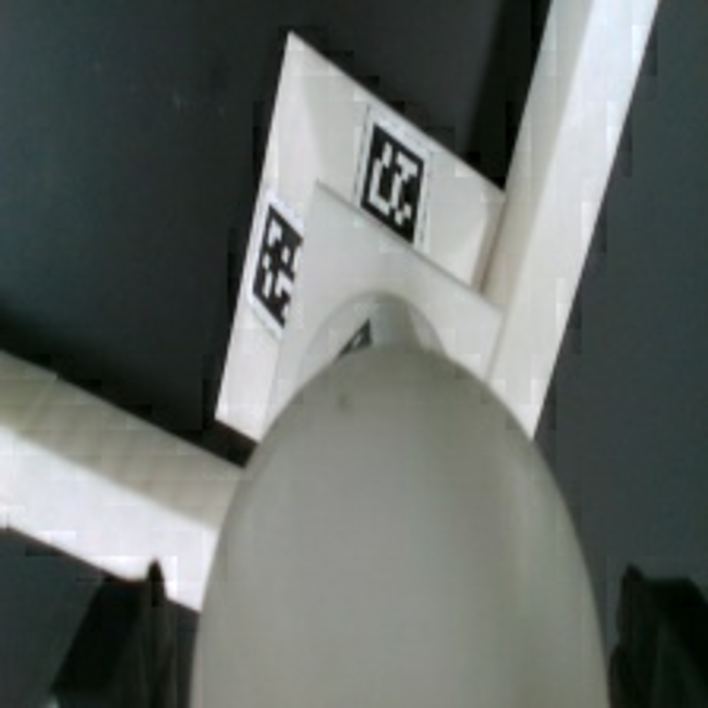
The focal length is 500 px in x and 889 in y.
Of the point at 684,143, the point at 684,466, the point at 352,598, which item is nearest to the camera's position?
the point at 352,598

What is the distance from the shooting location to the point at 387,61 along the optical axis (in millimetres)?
183

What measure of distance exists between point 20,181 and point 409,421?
17.4cm

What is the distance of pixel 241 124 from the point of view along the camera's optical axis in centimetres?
18.3

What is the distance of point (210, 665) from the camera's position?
66mm

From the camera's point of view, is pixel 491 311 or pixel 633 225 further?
pixel 633 225

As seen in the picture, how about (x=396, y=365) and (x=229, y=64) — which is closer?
(x=396, y=365)

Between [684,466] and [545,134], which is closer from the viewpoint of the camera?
[545,134]

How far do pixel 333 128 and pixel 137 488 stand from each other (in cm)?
9.9

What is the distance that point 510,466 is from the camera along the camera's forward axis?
7.2 centimetres

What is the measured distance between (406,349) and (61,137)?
0.156 m

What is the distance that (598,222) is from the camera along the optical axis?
7.94 inches

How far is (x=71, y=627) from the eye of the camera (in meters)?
0.217

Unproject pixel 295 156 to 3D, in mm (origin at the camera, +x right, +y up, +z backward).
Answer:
(-23, 38, -177)

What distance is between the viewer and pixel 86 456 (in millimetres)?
175

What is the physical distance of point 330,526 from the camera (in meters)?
0.063

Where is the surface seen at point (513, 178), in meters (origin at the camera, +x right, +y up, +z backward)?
(0.057, 0.035, -0.185)

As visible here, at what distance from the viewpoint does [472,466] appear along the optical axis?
69mm

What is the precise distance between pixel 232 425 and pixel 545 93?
0.136 meters

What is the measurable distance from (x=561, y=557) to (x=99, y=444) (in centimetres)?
16.4

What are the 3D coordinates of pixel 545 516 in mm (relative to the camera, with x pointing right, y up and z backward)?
(27, -14, -73)

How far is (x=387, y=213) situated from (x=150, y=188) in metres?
0.087

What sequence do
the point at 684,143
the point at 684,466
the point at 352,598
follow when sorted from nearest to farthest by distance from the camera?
the point at 352,598, the point at 684,143, the point at 684,466
